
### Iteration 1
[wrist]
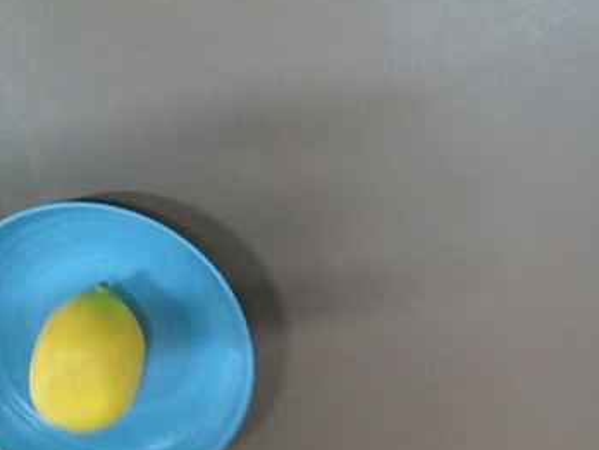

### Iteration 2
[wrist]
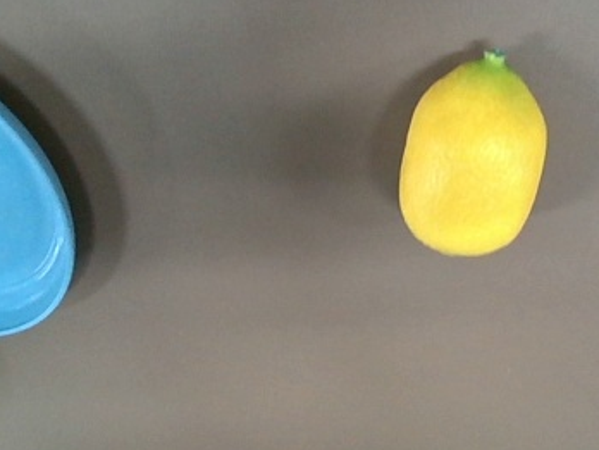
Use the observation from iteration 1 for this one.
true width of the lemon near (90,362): 6cm
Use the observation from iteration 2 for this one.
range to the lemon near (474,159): 26cm
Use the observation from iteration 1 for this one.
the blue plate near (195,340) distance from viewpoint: 43cm
